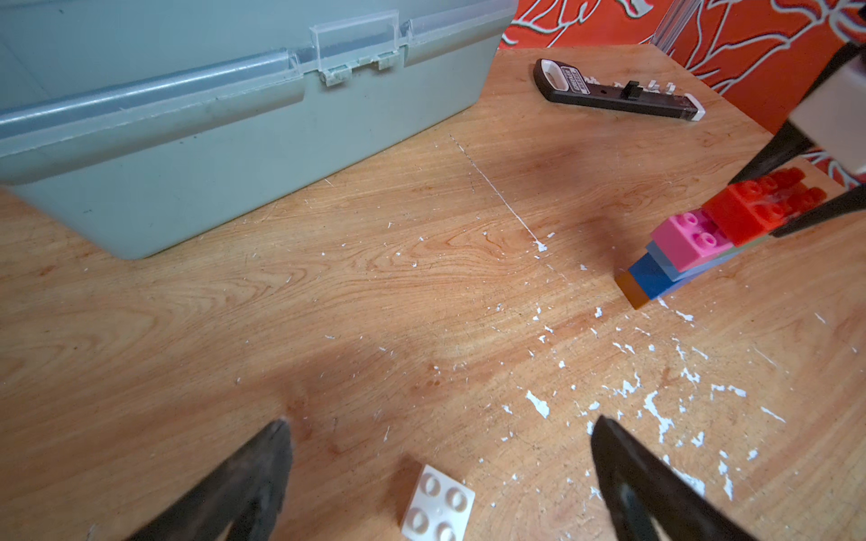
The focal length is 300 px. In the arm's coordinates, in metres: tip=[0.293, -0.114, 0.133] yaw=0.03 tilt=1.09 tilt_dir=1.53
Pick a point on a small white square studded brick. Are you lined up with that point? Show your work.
Small white square studded brick: pixel (438, 503)
Where the gripper would land if lowered vertically: (410, 463)
Offset right in the image ≈ 0.014 m
Offset up in the image ≈ -0.018 m
Image right, in the arm's axes = (cos(yaw), sin(yaw)) = (cos(0.03), sin(0.03)) = (1.000, 0.030)
Image up, in the arm's axes = (-sin(yaw), cos(yaw)) = (-0.030, 1.000)
Move = offset right × image right + offset up × image up = 0.014 × (1.000, 0.030) + (-0.018) × (-0.030, 1.000) = (0.015, -0.018) m
New position = tip + move = (0.293, -0.114) + (0.015, -0.018) = (0.308, -0.132) m
Length of the move = √(0.015² + (-0.018)²) = 0.023 m
Lined up (within 0.02 m)? 0.023 ≥ 0.02, so no
